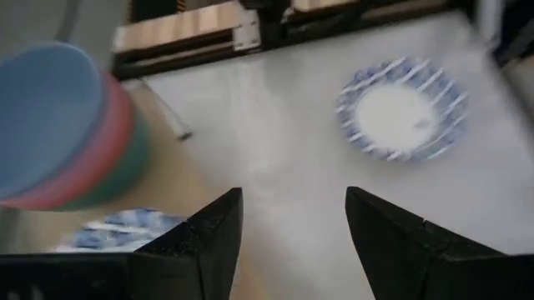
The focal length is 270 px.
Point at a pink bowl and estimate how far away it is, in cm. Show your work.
Pixel: (77, 179)
Endpoints: (37, 208), (127, 96)
Apparent span = √((127 - 37)² + (208 - 96)²) = 144 px
Real span ≈ 12.1 cm
Depth = focal length × real span / apparent span = 270 × 12.1 / 144 = 22.7 cm
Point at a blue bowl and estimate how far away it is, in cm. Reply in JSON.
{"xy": [52, 92], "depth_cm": 28.9}
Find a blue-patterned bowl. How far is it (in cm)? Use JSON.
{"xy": [401, 104], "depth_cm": 46.4}
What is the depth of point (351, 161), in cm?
44.5
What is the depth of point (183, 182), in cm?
31.7
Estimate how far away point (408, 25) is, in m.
0.552
